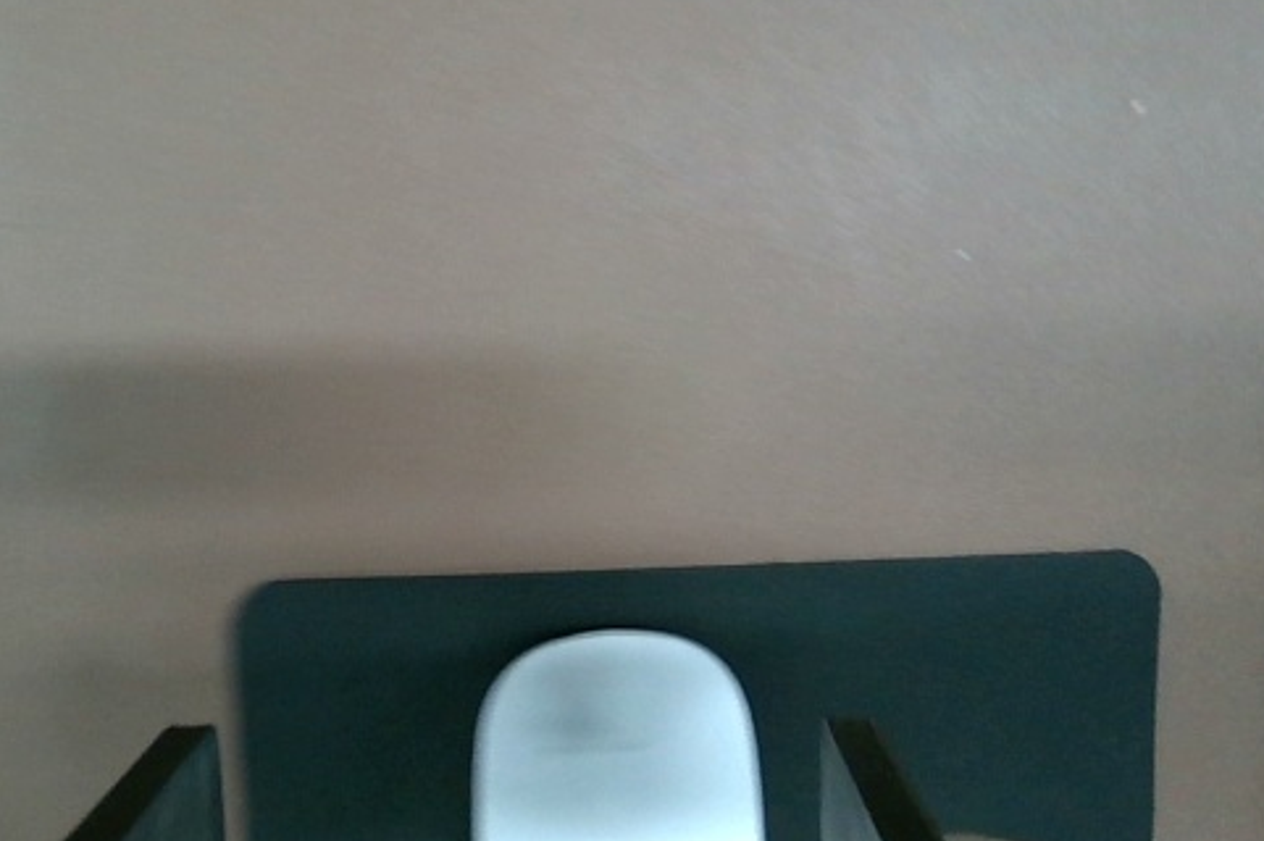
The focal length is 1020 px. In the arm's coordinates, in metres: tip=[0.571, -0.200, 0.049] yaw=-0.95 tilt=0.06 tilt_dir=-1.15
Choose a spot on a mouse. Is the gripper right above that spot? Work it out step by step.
Mouse: pixel (616, 779)
Going straight down, the gripper lands at: (527, 615)
Offset right in the picture ≈ 0.017 m
Offset up in the picture ≈ -0.029 m
Picture right, in the arm's axes = (cos(yaw), sin(yaw)) = (cos(-0.95), sin(-0.95)) = (0.582, -0.813)
Picture up, in the arm's axes = (-sin(yaw), cos(yaw)) = (0.813, 0.582)
Move = offset right × picture right + offset up × picture up = 0.017 × (0.582, -0.813) + (-0.029) × (0.813, 0.582) = (-0.014, -0.031) m
Target = tip + move = (0.571, -0.200) + (-0.014, -0.031) = (0.557, -0.231) m
Length of the move = √((-0.014)² + (-0.031)²) = 0.034 m
Lined up (within 0.02 m)? 0.034 ≥ 0.02, so no
